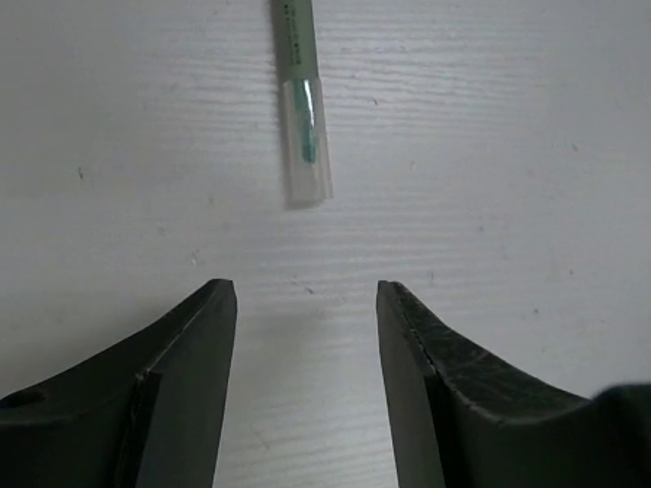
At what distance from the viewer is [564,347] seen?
0.22m

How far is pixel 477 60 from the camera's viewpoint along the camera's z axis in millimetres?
202

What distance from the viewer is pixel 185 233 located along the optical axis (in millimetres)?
179

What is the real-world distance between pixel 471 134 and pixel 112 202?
0.407 ft

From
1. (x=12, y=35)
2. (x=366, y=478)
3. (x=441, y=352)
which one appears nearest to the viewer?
(x=441, y=352)

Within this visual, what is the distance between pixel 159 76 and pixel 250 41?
31mm

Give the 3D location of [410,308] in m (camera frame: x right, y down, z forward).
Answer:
(0.018, 0.013, 0.118)

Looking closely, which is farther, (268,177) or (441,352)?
(268,177)

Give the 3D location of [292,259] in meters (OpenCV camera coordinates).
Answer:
(-0.011, 0.005, 0.189)

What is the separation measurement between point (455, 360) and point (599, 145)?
163 millimetres

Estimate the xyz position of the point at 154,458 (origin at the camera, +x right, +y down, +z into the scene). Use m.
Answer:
(-0.024, 0.031, 0.082)

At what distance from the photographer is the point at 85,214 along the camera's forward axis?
17.2 cm

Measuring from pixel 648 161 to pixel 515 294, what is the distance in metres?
0.08

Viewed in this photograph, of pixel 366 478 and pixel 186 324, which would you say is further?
pixel 366 478

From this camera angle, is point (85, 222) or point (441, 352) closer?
point (441, 352)

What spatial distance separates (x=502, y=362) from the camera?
0.09 meters

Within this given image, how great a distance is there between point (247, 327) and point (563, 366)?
0.402 feet

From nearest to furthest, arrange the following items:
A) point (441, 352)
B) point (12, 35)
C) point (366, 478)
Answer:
point (441, 352)
point (12, 35)
point (366, 478)

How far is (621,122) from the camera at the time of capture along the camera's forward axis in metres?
0.22

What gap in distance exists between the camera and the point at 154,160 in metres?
0.18

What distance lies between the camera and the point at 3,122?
0.540 ft

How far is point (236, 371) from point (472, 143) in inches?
4.50

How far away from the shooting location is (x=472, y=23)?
0.20 metres
